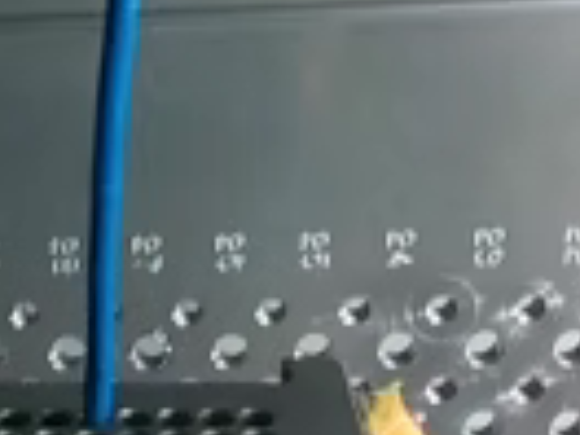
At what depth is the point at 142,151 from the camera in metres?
0.310

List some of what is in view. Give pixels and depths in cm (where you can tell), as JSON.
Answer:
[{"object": "table", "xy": [494, 155], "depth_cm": 31.3}, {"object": "blue cable", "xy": [120, 24]}]

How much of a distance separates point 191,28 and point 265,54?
0.059ft

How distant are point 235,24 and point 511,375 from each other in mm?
107

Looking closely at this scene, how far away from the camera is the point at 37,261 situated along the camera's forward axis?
315 millimetres

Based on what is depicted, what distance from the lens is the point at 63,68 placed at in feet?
1.000

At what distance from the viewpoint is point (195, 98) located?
30.7 cm

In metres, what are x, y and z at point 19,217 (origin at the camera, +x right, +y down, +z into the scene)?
(-0.065, 0.000, 0.313)

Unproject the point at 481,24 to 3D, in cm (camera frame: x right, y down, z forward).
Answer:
(4.2, -4.3, 30.5)

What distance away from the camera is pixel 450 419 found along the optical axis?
0.327 metres

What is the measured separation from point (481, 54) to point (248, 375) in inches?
3.66

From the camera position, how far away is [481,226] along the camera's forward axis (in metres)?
0.316

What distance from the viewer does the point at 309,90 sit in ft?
1.009

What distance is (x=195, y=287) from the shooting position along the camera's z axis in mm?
318
